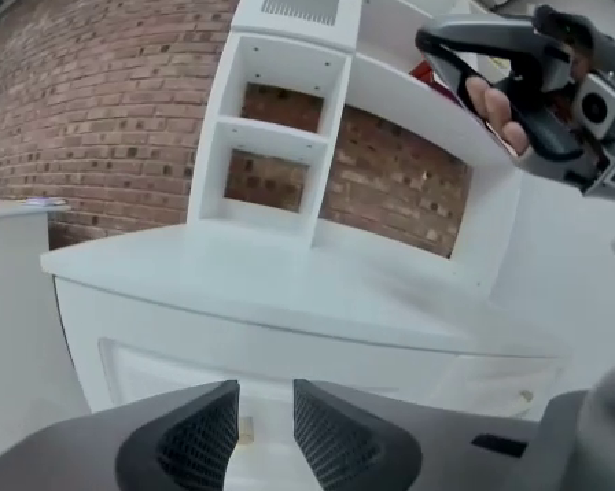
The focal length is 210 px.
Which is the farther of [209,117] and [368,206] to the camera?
[368,206]

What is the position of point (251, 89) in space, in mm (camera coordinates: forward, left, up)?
(671, 179, 581)

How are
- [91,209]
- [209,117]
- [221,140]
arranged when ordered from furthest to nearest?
[91,209] > [221,140] > [209,117]

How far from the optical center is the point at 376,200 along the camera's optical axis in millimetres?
828

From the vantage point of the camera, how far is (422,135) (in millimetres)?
751

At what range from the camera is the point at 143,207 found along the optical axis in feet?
2.164

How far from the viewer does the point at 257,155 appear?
72.1 cm

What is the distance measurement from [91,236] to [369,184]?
3.923 ft

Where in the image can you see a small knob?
(246, 429)

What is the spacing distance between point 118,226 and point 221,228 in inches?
24.51

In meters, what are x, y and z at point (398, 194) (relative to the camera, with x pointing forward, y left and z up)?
(0.840, -0.373, 0.214)

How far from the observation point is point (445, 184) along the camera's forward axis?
874 mm

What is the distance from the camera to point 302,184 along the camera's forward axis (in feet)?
2.512

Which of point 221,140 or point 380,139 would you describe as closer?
point 221,140

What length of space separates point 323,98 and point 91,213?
1.048m

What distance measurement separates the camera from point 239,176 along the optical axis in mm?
720

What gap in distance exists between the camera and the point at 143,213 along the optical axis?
2.173 ft

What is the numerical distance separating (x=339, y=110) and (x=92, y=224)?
1012 millimetres
